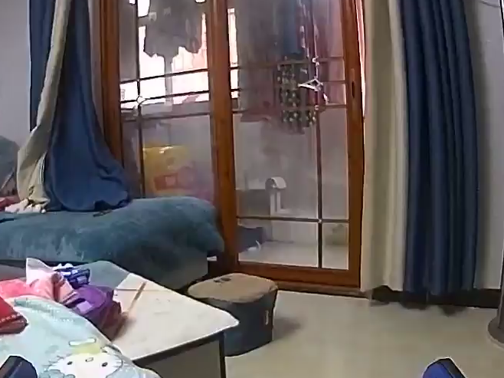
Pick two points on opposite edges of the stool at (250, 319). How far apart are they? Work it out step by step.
True span ~ 31.9 cm
Edge pixels: (223, 275), (266, 343)
Span in pixels = sqrt((266 - 223)**2 + (343 - 275)**2) = 80 px
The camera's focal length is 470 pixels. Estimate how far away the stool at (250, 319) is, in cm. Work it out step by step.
Distance = focal length * true span / span in pixels = 470 * 31.9 / 80 = 187.4 cm
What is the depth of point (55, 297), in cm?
88.5
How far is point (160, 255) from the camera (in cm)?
213.5
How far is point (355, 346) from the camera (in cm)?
176.4
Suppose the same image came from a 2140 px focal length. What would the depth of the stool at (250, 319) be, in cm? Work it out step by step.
Distance = focal length * true span / span in pixels = 2140 * 31.9 / 80 = 853.3 cm
